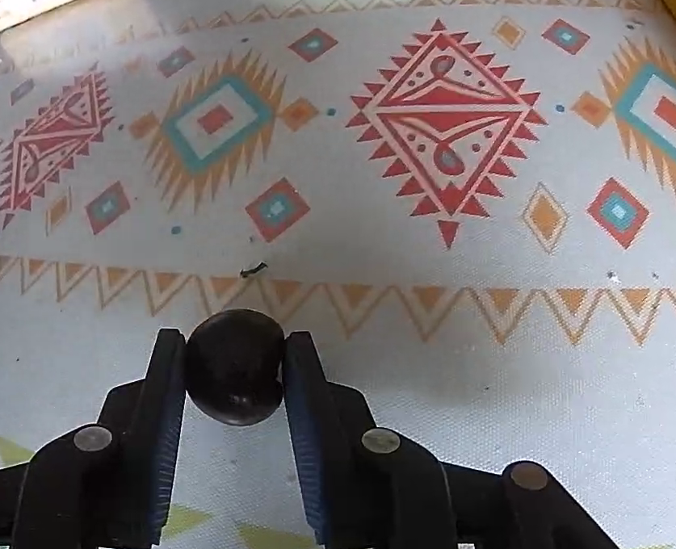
- less depth (the spot at (195,286) vs the spot at (253,122)): spot at (195,286)
- the spot at (394,443) z distance from camera (inches): 3.3
- nearest pick (the spot at (178,517), the spot at (549,2)): spot at (178,517)
- depth at the spot at (439,86) (inches): 7.0
- viewer distance to the spot at (491,143) (inches): 6.4
